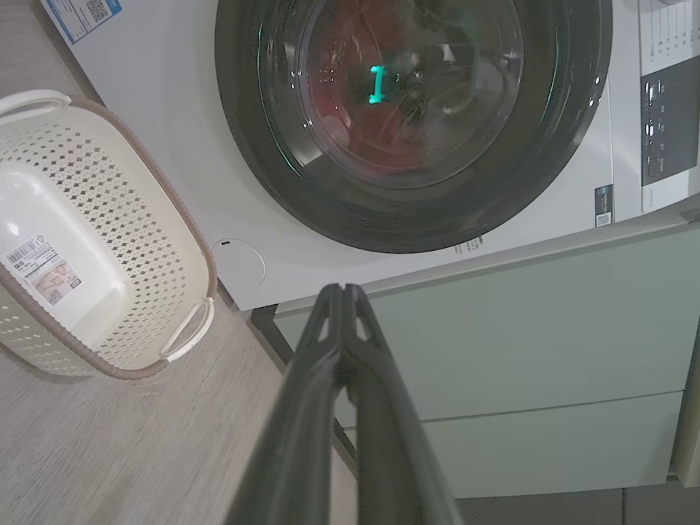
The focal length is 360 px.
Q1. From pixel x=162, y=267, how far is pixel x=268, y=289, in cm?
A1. 22.2 centimetres

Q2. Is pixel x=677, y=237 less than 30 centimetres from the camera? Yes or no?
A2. no

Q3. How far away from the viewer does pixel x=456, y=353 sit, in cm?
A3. 74.4 centimetres

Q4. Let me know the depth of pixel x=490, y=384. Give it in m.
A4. 0.785 metres

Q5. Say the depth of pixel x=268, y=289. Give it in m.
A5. 0.723 metres

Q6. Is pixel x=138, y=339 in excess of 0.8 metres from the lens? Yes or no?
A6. no

